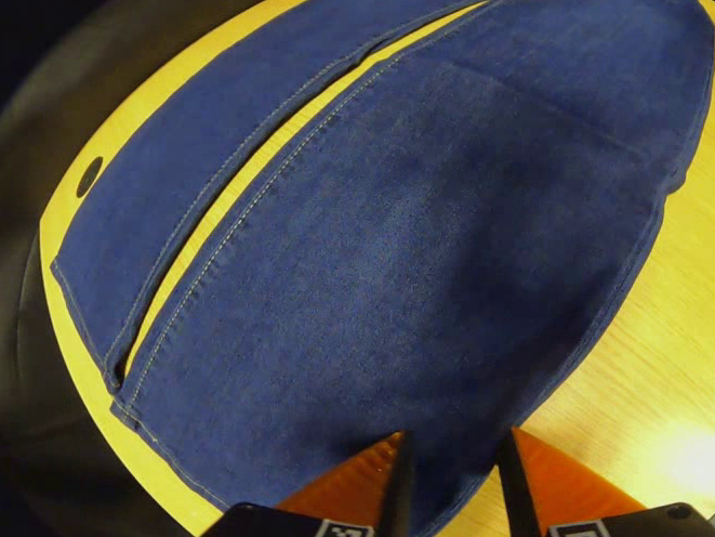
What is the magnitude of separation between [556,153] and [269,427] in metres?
0.190

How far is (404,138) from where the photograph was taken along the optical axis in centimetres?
15.1

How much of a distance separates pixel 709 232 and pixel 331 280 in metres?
0.184

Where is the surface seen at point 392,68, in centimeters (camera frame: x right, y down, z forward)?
(1.0, -12.9, 16.7)

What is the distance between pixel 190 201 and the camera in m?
0.184

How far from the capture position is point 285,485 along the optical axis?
13.0 cm

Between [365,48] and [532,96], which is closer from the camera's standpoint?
[532,96]

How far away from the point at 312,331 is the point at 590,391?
0.119 meters

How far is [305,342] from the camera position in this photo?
0.140m

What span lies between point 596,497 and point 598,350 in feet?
0.240

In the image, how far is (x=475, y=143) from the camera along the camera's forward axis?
0.142 meters

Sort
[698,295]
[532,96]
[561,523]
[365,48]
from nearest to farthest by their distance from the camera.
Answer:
[561,523] < [698,295] < [532,96] < [365,48]

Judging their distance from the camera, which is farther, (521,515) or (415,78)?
(415,78)

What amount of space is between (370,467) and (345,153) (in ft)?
0.483

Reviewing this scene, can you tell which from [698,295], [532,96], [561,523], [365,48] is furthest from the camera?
[365,48]

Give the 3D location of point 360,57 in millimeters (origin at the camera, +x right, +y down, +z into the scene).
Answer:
(-10, -150, 183)

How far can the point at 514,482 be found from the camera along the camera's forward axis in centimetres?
8.0

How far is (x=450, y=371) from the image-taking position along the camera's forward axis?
0.122 metres

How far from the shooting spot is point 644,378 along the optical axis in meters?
0.101

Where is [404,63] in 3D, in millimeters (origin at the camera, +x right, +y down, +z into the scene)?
(16, -134, 166)

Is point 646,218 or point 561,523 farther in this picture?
point 646,218

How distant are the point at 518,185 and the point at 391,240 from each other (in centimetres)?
6.0

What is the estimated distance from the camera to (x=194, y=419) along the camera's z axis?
0.149 metres
